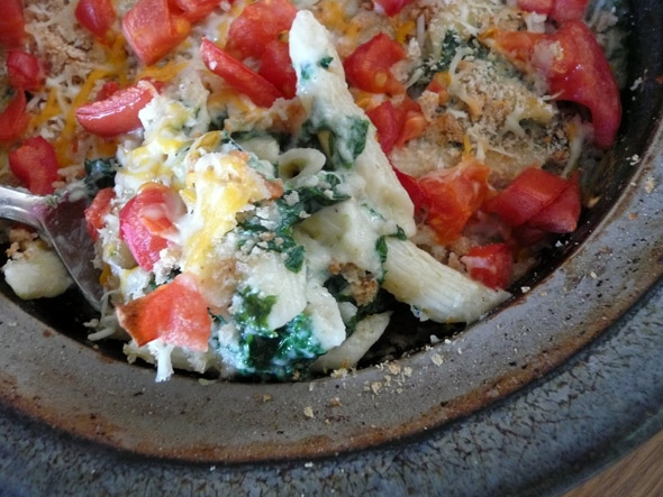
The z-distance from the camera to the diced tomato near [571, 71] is 26cm.
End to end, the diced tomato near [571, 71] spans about 4cm.
